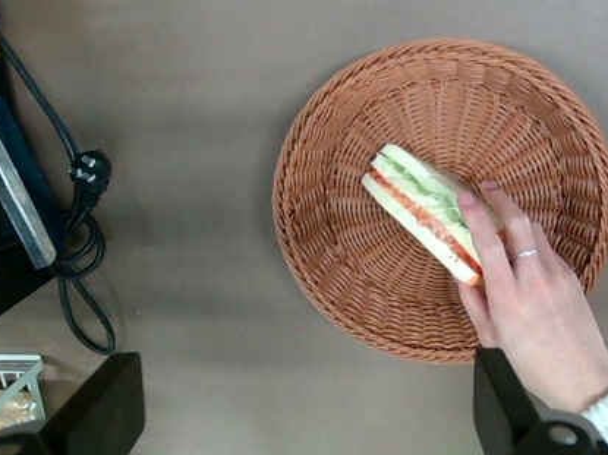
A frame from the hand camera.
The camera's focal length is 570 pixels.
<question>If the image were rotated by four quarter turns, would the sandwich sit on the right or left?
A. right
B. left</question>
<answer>A.</answer>
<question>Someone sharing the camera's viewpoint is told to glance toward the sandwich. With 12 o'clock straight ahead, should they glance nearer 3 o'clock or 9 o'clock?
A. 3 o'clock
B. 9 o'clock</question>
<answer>A.</answer>
